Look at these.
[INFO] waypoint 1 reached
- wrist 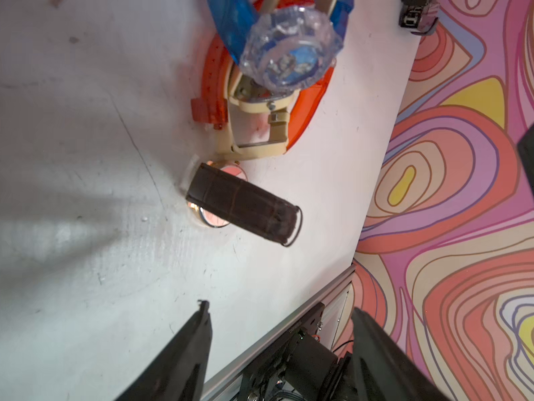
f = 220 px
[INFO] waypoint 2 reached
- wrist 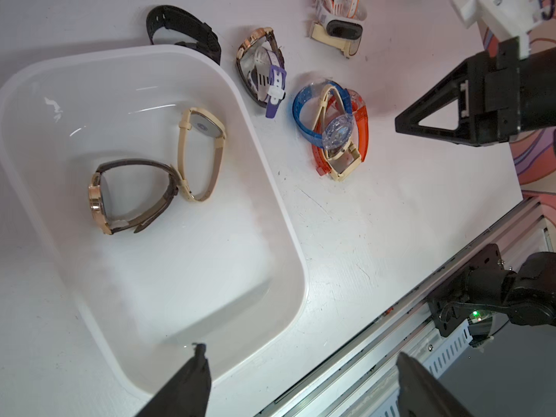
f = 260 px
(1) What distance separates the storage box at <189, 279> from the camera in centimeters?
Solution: 25.6
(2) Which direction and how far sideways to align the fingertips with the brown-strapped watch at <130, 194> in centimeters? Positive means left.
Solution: 15.7
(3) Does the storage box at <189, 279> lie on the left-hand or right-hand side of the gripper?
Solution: left
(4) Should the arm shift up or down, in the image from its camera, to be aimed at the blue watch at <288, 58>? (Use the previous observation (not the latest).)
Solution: up
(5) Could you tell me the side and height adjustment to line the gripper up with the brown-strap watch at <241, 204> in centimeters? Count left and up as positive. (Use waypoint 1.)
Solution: 1.6, 4.2
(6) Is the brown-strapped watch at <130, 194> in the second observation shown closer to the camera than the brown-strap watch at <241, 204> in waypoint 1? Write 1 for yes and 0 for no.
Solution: 0
